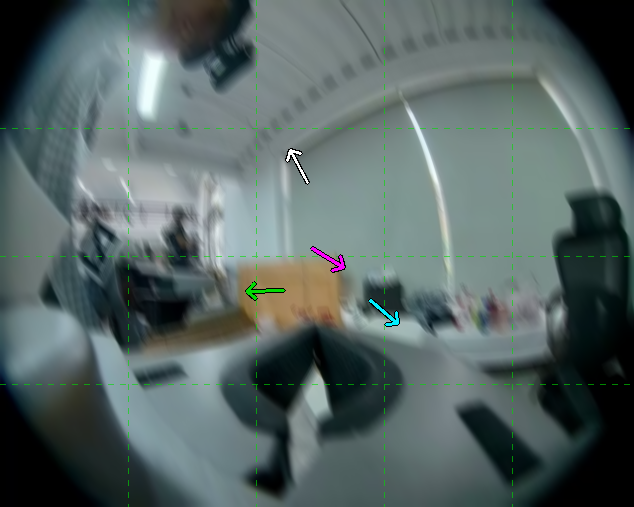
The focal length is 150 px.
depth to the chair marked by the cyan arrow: 0.9 metres
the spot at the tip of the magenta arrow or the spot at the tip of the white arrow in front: the spot at the tip of the magenta arrow
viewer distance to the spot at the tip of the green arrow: 2.3 metres
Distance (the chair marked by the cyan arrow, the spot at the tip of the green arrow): 2.2 metres
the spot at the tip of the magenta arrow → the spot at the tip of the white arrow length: 1.8 metres
